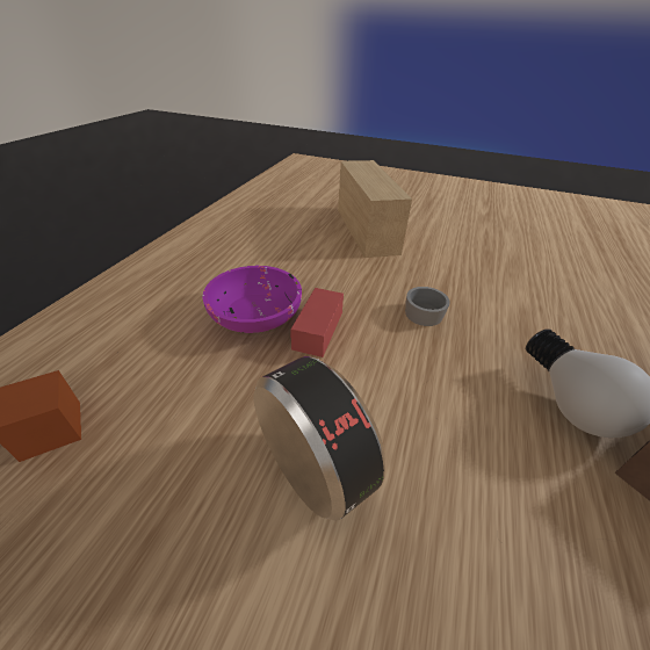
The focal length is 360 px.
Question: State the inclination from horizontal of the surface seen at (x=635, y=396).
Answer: 40 deg.

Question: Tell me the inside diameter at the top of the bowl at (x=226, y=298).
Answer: 82 millimetres.

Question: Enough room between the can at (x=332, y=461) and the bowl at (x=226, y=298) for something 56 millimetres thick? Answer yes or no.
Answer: Yes.

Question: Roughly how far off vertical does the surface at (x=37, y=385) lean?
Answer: 90 deg.

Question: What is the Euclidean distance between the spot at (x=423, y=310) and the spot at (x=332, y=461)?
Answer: 207 millimetres.

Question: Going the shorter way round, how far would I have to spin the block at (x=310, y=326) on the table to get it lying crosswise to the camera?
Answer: 73 deg.

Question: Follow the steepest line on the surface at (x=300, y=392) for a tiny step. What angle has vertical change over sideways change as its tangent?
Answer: 1 deg.

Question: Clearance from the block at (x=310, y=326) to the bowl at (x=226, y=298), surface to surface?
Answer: 5 millimetres.

